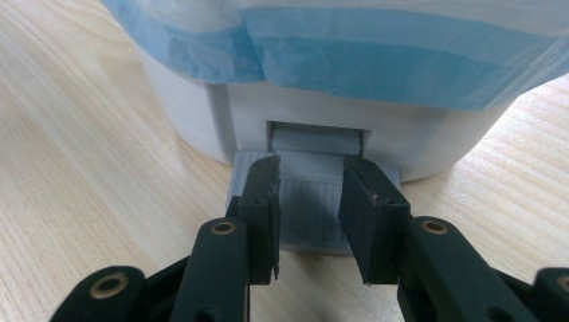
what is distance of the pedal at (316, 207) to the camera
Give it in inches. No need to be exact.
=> 4 in
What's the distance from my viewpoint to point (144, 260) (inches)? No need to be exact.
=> 4 in
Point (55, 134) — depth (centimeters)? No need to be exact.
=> 15 cm
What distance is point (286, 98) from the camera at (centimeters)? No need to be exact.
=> 10 cm
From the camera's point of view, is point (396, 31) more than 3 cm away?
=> Yep
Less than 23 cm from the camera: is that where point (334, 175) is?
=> Yep
